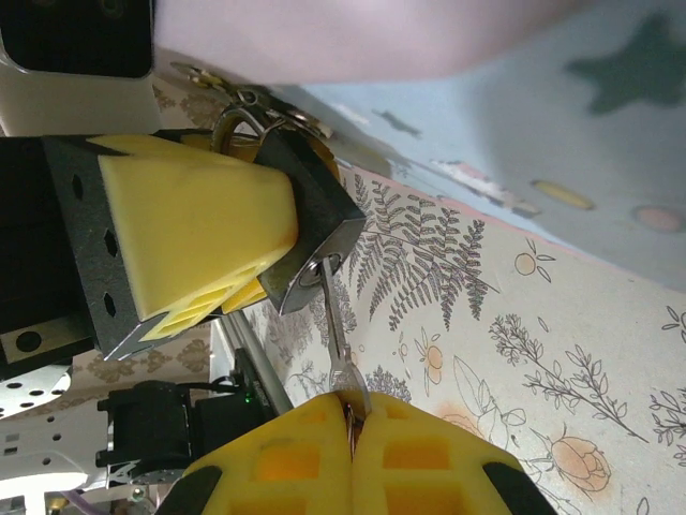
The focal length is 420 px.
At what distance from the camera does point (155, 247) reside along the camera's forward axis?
0.084m

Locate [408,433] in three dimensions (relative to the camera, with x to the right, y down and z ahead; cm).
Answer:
(1.1, 3.1, 7.2)

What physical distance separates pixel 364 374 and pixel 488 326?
10.7cm

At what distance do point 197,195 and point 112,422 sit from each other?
37.9 centimetres

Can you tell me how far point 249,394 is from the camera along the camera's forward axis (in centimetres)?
44.8

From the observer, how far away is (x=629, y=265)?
0.368 ft

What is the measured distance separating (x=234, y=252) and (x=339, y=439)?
0.145ft

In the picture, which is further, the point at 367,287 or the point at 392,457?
the point at 367,287

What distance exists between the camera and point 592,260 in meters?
0.125

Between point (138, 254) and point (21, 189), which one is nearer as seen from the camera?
point (138, 254)

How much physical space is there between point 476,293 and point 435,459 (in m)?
0.107

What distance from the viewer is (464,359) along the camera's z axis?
176mm

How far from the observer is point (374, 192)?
237mm

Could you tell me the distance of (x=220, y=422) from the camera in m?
0.409

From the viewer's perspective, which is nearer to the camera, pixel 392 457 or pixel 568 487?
pixel 392 457

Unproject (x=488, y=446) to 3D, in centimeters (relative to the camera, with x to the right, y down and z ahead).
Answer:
(2.3, 3.1, 6.8)

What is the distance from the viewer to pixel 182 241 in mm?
86
